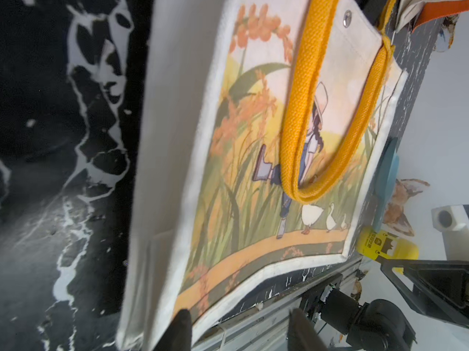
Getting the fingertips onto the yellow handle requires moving 1.6 inches to the right, 1.9 inches up and 4.4 inches forward.
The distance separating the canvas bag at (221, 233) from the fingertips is 3.0 inches.
